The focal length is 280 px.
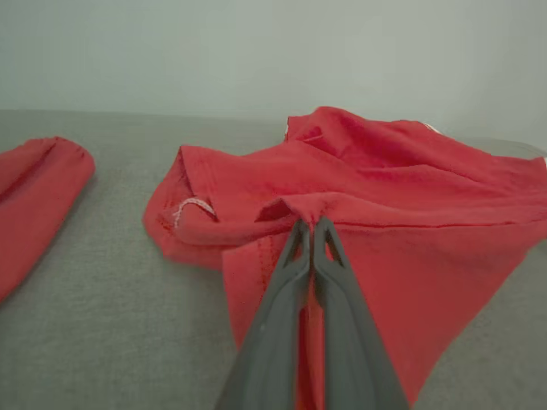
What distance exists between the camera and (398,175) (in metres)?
0.254

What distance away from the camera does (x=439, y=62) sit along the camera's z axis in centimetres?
52.3

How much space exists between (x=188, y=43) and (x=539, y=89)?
863mm

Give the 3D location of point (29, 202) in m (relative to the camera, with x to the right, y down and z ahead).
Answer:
(-0.143, -0.002, 0.175)

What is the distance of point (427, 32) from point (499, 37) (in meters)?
0.196

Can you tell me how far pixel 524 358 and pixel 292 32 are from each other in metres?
0.486

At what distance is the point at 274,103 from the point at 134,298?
0.432 meters

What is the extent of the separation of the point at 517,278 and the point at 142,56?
0.530 meters

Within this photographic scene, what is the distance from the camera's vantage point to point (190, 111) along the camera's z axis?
491 millimetres

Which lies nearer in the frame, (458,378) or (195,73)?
(458,378)

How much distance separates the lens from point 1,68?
0.389 meters

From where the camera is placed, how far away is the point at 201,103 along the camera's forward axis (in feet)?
1.592

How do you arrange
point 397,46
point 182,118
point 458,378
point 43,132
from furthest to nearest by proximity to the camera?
point 397,46
point 182,118
point 43,132
point 458,378

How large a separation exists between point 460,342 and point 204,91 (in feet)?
1.559

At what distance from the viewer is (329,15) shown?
16.62 inches

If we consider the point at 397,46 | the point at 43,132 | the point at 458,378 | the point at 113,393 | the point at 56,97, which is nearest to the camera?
the point at 113,393

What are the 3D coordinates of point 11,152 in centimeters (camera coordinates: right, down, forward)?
(-16.1, -3.3, 18.2)

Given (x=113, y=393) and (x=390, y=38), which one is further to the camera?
(x=390, y=38)

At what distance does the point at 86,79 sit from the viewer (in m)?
0.422

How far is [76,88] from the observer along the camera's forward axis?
0.429m

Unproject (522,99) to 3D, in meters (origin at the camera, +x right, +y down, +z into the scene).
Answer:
(0.666, -0.284, 0.646)

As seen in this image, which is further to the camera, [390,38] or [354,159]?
[390,38]

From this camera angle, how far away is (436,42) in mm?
490
